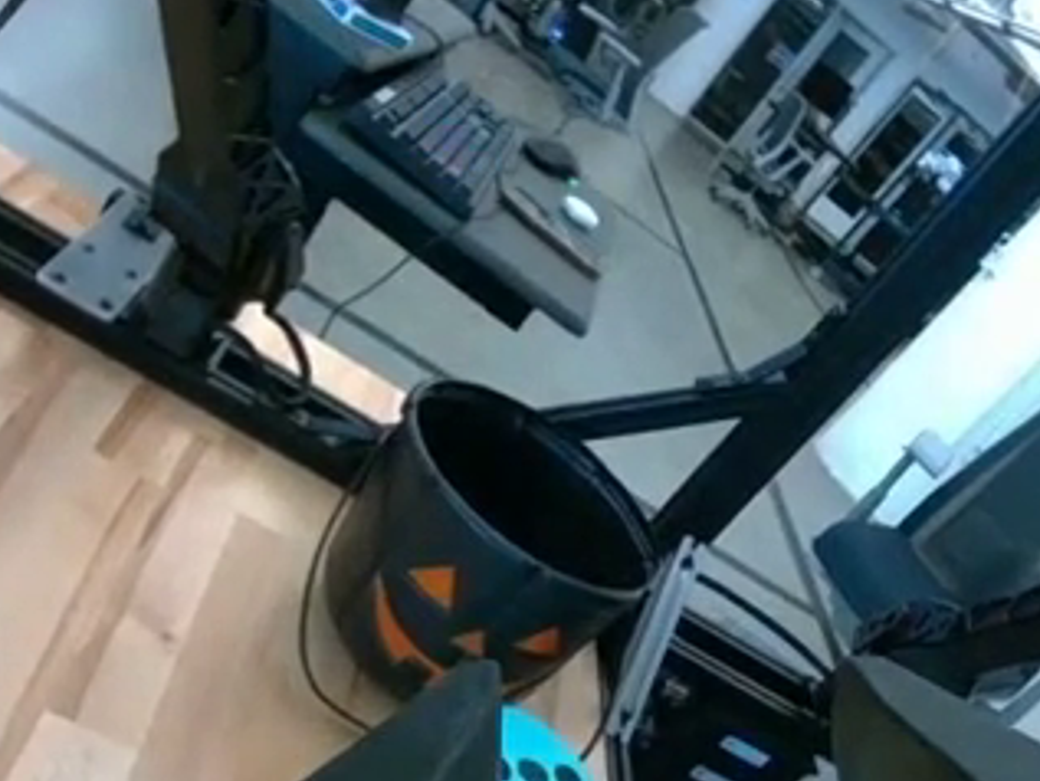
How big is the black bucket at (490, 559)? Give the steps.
Real size ≈ 15.0 cm
Opposite edges: (373, 457), (570, 654)
Size in the image = √((570 - 373)² + (654 - 457)²) = 279 px
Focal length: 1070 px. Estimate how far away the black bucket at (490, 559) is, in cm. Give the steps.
Depth = focal length · real size / size in the image = 1070 · 15.0 / 279 = 57.5 cm
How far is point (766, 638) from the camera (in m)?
0.951
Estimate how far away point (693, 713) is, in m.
0.849
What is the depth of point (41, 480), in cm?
55.3
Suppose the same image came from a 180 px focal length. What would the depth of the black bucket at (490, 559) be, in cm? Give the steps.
Depth = focal length · real size / size in the image = 180 · 15.0 / 279 = 9.7 cm
